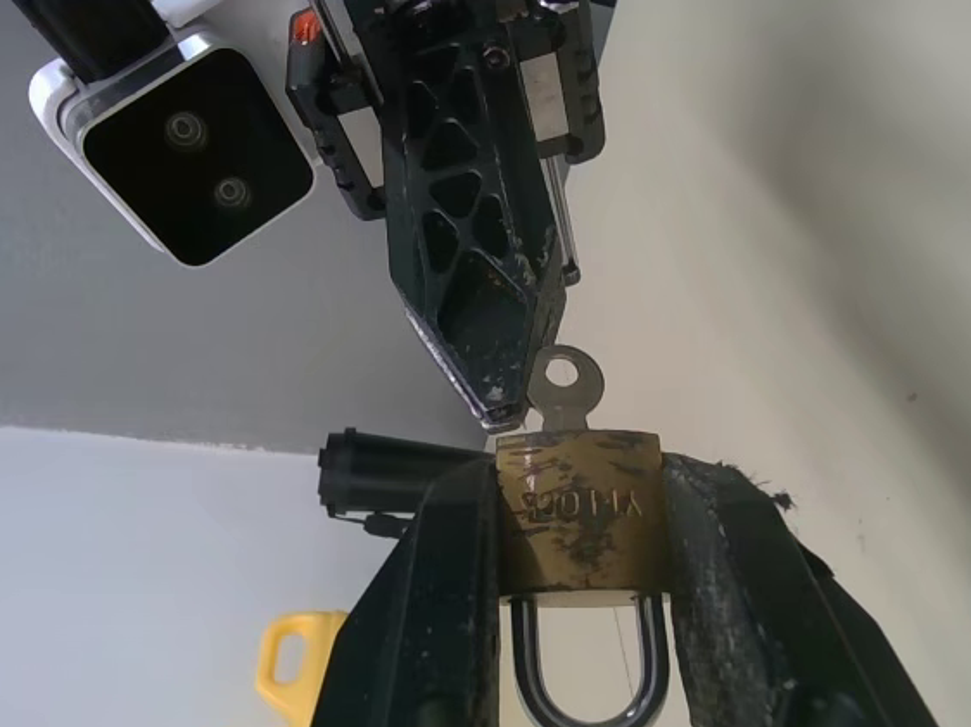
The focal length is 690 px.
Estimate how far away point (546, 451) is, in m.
0.096
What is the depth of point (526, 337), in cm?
10.2
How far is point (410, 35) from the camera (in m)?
0.125
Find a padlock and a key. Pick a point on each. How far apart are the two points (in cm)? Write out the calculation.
Padlock: at (577, 515), depth ≈ 8.9 cm
Key: at (558, 389), depth ≈ 10.0 cm
Offset across the image ≈ 1.7 cm
Depth offset = 10.0 - 8.9 = 1.1 cm
Straight-line distance = √(offset across the image² + depth offset²) = √(1.7² + 1.1²) = 2.0 cm
